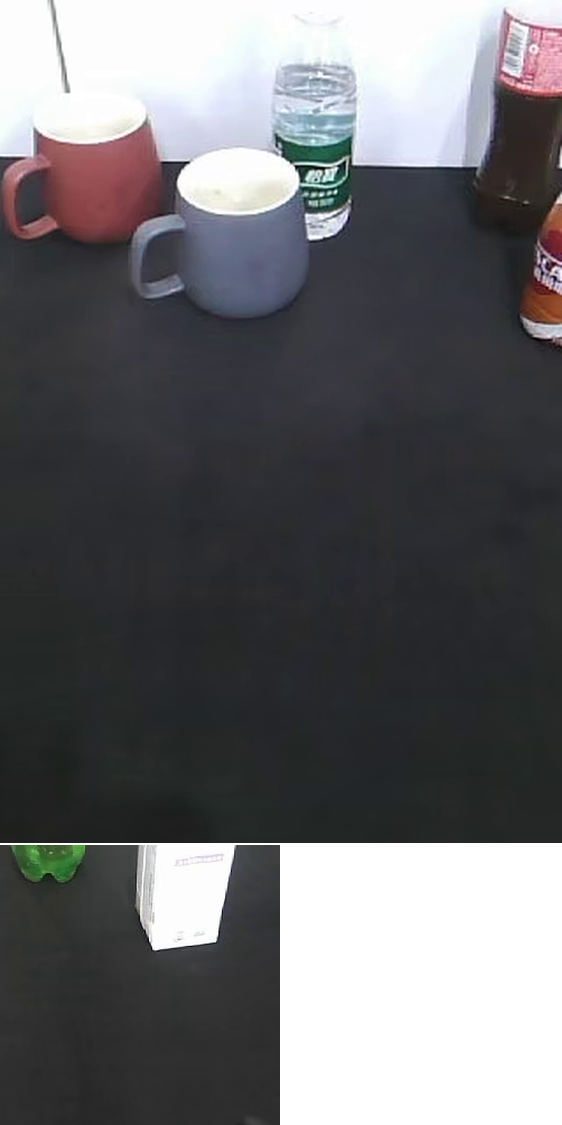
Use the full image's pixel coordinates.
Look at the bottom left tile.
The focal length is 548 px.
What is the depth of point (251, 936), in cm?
37.6
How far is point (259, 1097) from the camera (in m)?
0.301
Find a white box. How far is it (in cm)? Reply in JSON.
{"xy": [185, 870], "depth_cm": 32.4}
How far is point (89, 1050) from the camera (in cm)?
32.2
